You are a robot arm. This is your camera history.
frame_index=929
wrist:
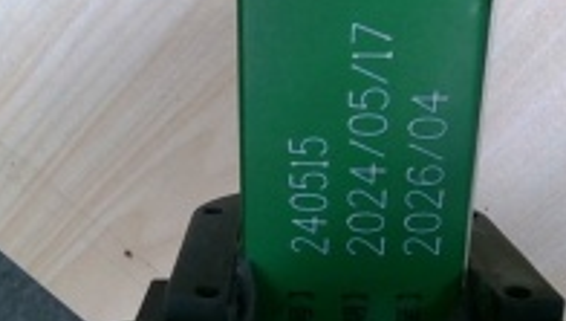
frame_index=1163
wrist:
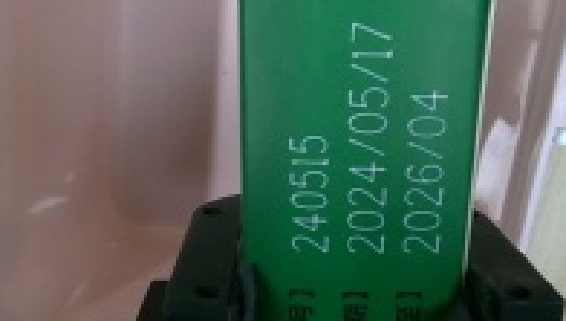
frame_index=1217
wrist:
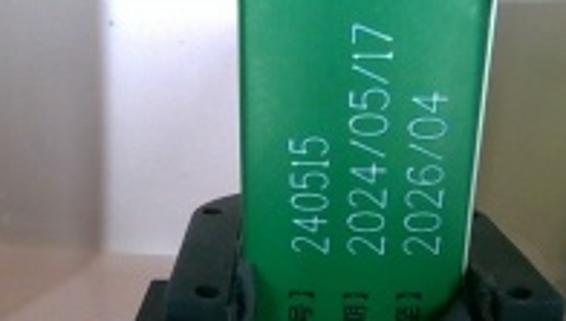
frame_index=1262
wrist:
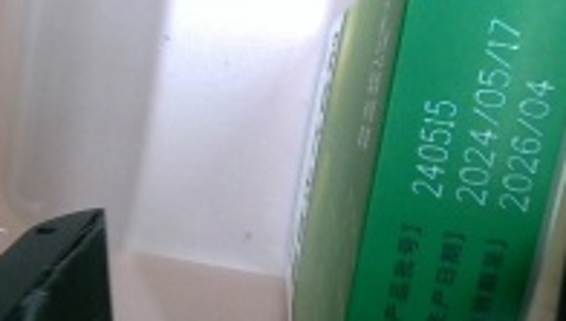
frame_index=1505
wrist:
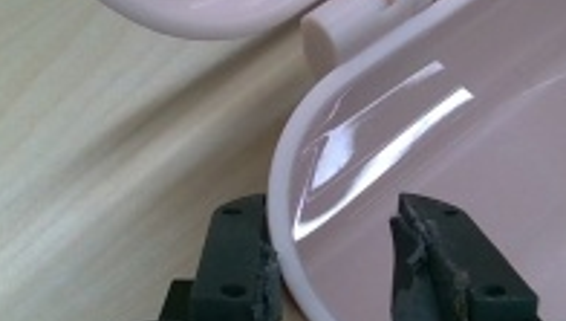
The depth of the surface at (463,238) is 9 centimeters.
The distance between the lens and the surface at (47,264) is 20 centimeters.
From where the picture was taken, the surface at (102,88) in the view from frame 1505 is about 23 centimeters away.
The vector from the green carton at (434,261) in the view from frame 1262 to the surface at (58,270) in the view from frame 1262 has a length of 6 centimeters.
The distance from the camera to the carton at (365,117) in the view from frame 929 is 8 centimeters.
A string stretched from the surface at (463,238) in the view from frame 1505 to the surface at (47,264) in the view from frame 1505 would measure 15 centimeters.
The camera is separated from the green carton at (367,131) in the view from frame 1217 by 8 centimeters.
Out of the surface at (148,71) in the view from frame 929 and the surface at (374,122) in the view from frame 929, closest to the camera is the surface at (374,122) in the view from frame 929.
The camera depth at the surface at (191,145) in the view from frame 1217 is 22 centimeters.
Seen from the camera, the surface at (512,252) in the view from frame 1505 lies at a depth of 22 centimeters.
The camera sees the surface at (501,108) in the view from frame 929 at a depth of 21 centimeters.
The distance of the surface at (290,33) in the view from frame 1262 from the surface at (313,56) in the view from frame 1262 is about 1 centimeter.
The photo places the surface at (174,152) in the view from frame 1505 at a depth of 22 centimeters.
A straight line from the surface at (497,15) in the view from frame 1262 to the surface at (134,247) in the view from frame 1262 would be 18 centimeters long.
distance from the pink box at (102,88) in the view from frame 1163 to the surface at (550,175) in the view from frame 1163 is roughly 22 centimeters
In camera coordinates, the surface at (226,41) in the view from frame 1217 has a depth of 21 centimeters.
